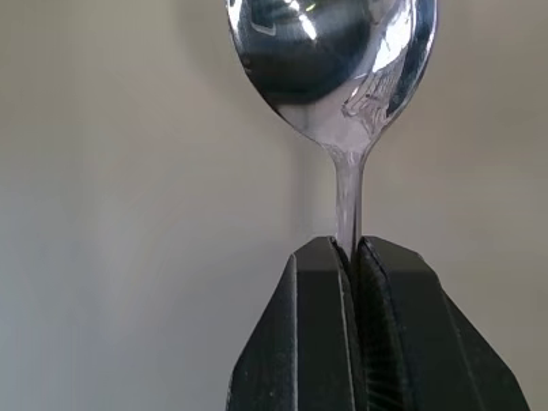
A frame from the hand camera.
Of the two, the spot at pixel (234, 27) and the spot at pixel (110, 158), the farther is the spot at pixel (110, 158).
From the lens, the metal spoon at (331, 19) is about 102 mm away.
The depth at the spot at pixel (139, 263) is 124 mm.
